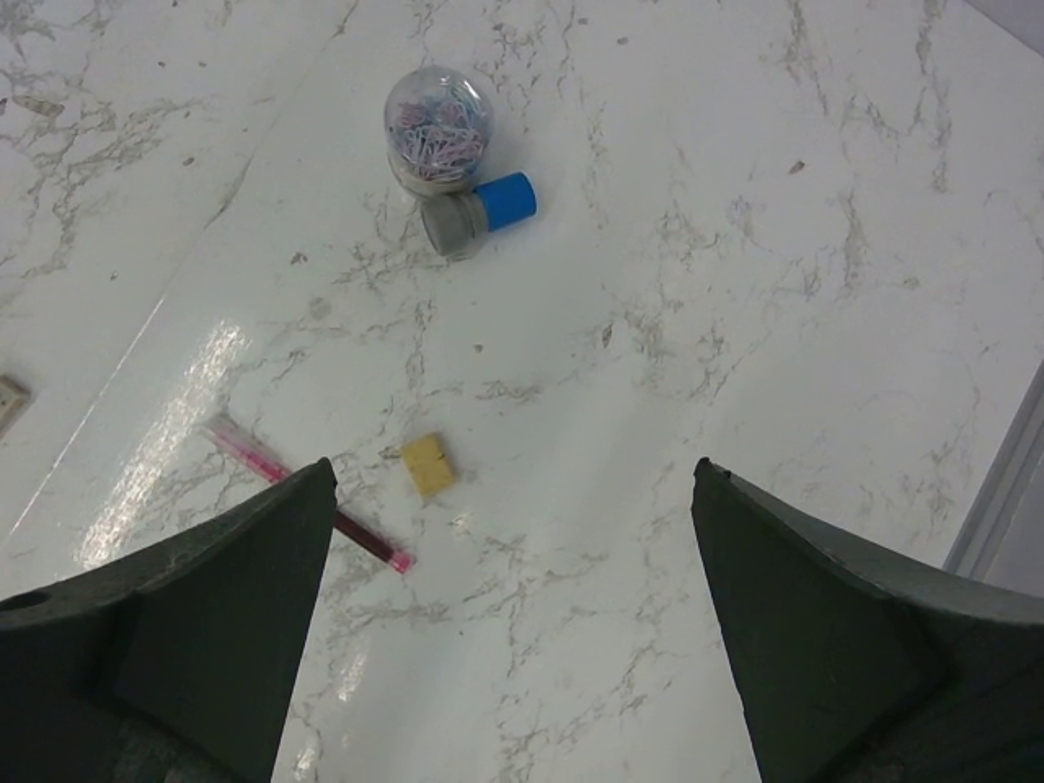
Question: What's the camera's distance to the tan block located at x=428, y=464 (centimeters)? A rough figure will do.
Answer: Approximately 37 cm.

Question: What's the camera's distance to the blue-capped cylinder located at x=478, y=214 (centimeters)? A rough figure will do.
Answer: Approximately 36 cm.

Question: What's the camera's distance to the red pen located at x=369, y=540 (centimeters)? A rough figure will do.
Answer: Approximately 37 cm.

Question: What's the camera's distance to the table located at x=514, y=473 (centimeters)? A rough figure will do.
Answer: Approximately 39 cm.

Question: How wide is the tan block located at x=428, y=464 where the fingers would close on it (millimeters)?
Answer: Somewhere near 24 mm.

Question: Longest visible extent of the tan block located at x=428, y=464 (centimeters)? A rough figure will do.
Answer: About 3 cm, I think.

